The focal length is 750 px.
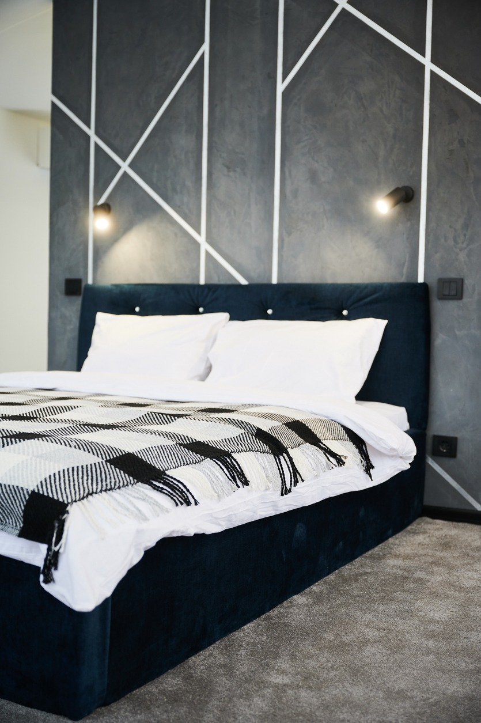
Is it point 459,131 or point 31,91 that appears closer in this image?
point 459,131

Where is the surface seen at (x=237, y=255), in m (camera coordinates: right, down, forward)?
(-0.01, -0.52, 3.66)

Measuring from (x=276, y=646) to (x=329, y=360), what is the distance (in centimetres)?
136

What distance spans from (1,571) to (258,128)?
2.71 meters

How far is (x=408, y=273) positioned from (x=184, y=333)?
1.03m

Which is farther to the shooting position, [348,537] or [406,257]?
[406,257]

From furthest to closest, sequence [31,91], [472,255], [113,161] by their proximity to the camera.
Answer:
[31,91] > [113,161] > [472,255]

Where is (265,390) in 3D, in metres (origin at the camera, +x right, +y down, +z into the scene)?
(0.09, 0.10, 2.59)

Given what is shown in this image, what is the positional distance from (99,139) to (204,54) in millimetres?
724

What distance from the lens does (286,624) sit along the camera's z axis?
1962mm

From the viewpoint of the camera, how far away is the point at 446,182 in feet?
10.5

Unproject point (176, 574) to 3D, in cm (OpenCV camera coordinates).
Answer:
(-14, 46, 161)

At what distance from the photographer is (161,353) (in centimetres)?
332

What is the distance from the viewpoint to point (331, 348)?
2992mm

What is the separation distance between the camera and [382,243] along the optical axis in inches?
131

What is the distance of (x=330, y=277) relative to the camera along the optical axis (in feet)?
11.3

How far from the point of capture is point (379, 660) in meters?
1.76

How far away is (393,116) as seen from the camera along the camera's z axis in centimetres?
331

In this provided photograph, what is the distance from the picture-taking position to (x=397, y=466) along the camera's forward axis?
2.53 meters

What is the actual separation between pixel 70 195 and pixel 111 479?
2973mm

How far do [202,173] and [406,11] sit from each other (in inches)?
46.9

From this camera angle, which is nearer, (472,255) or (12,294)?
(472,255)

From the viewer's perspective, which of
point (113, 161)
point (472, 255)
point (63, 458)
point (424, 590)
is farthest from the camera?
point (113, 161)
